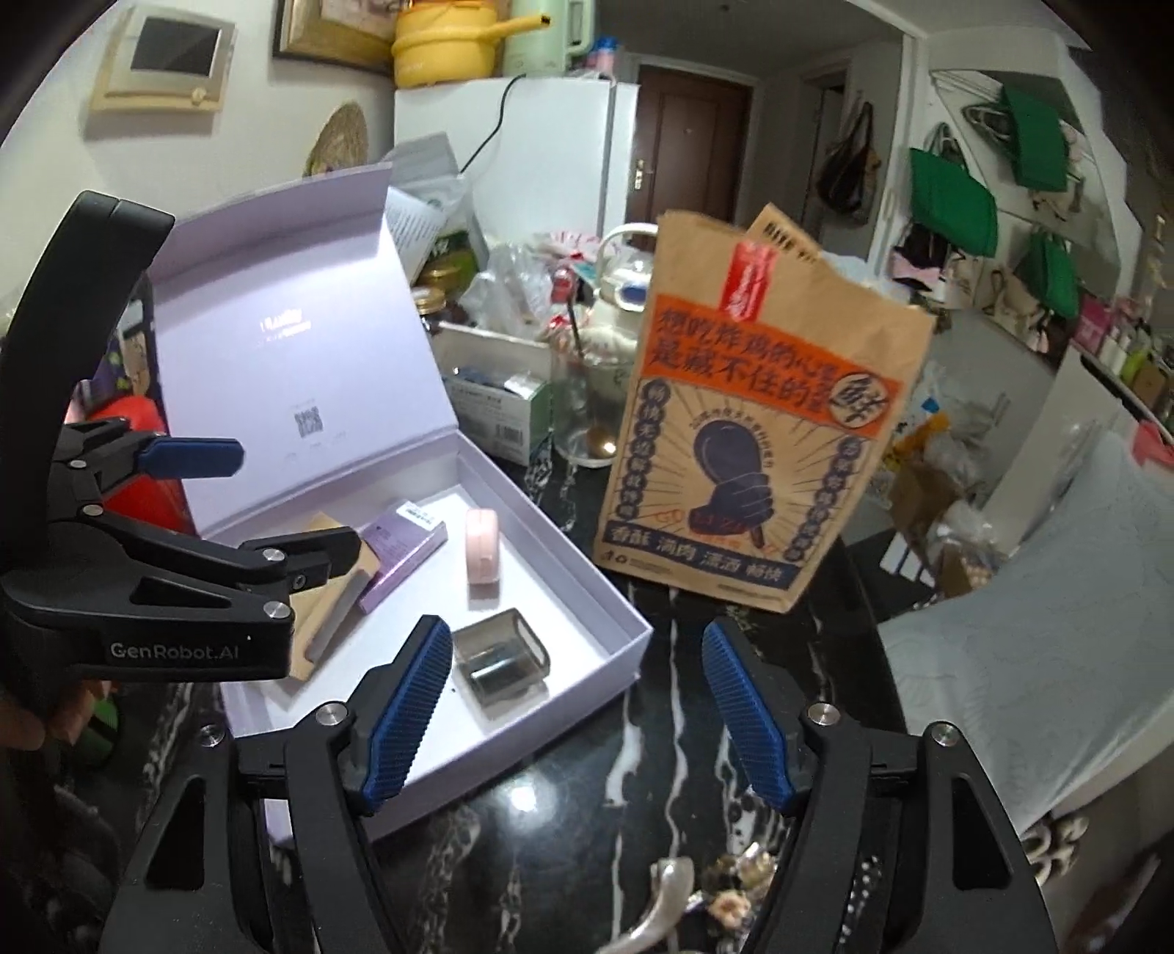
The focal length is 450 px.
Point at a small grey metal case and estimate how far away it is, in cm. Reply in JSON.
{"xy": [498, 657], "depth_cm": 23.1}
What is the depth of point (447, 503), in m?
0.359
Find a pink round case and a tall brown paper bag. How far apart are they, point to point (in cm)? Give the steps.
Pink round case: at (481, 546), depth ≈ 27.3 cm
Tall brown paper bag: at (749, 432), depth ≈ 23.1 cm
Gap in the image plane ≈ 16.5 cm
Depth gap = 27.3 − 23.1 = 4.2 cm
Distance = √(gap in the image plane² + depth gap²) = √(16.5² + 4.2²) = 17.0 cm
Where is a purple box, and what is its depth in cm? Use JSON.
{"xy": [403, 546], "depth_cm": 30.3}
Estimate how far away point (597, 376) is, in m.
0.418
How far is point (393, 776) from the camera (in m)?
0.071
